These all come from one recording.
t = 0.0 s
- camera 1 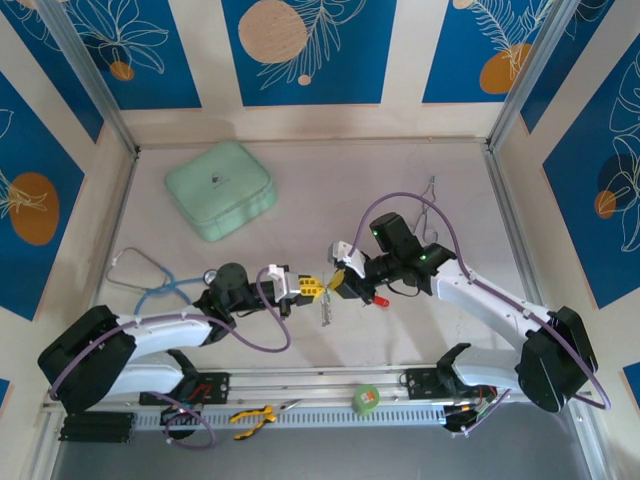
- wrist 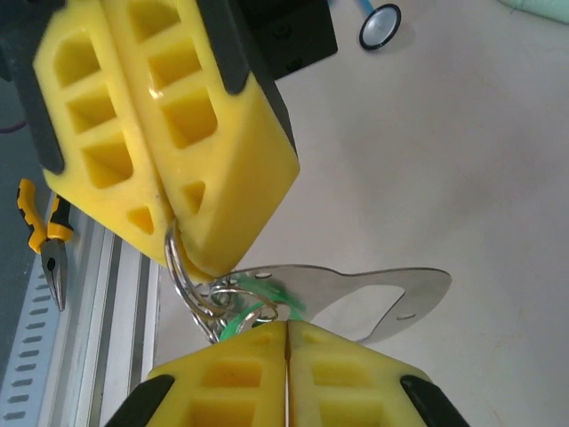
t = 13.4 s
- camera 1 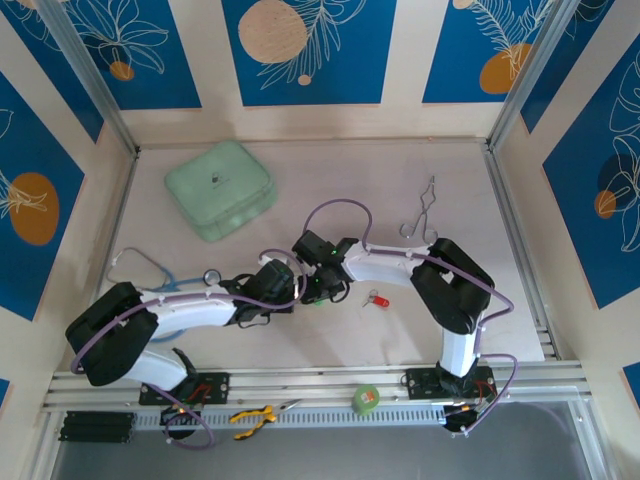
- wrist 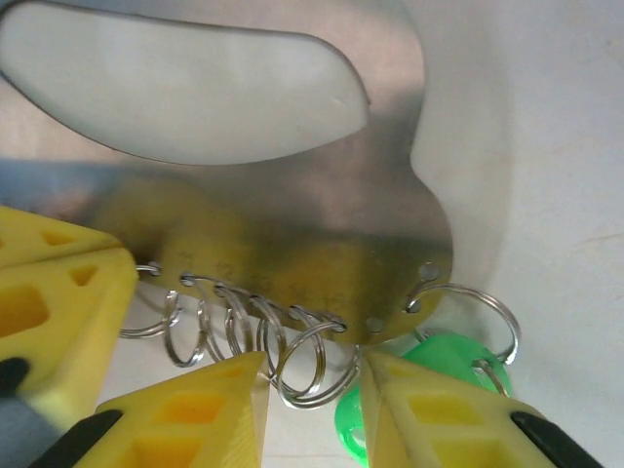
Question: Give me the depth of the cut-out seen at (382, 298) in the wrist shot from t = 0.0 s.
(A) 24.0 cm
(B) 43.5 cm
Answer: (A)

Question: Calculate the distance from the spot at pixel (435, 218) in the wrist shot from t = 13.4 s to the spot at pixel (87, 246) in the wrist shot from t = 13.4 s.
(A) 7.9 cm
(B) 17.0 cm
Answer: (A)

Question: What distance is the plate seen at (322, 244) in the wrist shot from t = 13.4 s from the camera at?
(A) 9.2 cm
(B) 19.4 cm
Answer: (A)

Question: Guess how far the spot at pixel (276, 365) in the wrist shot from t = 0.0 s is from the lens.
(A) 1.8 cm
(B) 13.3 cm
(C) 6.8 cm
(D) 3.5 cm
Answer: (C)

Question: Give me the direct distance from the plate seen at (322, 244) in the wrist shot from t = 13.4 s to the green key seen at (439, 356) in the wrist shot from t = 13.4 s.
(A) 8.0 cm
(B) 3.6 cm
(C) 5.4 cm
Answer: (B)

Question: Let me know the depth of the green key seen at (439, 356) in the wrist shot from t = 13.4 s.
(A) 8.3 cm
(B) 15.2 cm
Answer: (A)

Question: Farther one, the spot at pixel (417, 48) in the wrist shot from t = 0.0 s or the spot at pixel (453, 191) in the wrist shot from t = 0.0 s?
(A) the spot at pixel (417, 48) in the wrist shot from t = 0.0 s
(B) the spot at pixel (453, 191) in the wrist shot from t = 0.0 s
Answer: (A)

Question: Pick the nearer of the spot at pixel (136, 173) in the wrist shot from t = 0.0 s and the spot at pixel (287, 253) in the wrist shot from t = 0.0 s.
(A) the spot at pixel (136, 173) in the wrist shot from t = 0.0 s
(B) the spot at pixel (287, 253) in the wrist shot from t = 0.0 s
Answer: (A)

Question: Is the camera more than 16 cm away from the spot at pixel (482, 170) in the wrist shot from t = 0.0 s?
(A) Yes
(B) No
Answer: (A)

